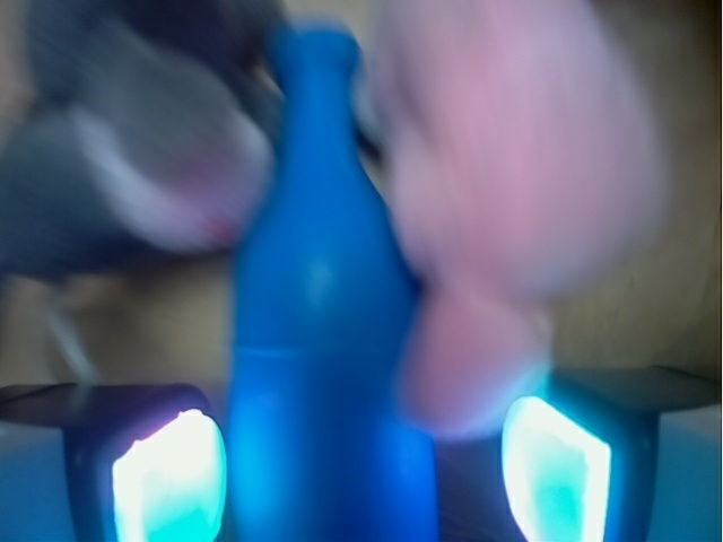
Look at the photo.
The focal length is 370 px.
**Question:** How far is the spot at (707, 134) from me, looking through this camera (mm)? Roughly is fine. Don't use digits.
**Answer:** Seventy-four millimetres

**Question:** How far does the spot at (707, 134) sit from the spot at (698, 185) (mm)? Roughly is fine. Don't use digits.
**Answer:** Twelve millimetres

**Question:** Please report the distance between the lens and the spot at (698, 185). Measure in mm. Roughly is fine. Don't use digits.
**Answer:** Seventy-five millimetres

**Question:** What depth would a depth sensor at the camera report for the spot at (664, 307) (mm)? Roughly is fine. Don't use digits.
**Answer:** Seventy-eight millimetres

**Question:** Estimate how far the spot at (678, 189) lies from the spot at (664, 307) in the physical scene. Measure in mm. Roughly is fine. Don't use digits.
**Answer:** Twenty-seven millimetres

**Question:** The spot at (656, 335): more than 40 millimetres from the lens or not? Yes or no?
**Answer:** Yes

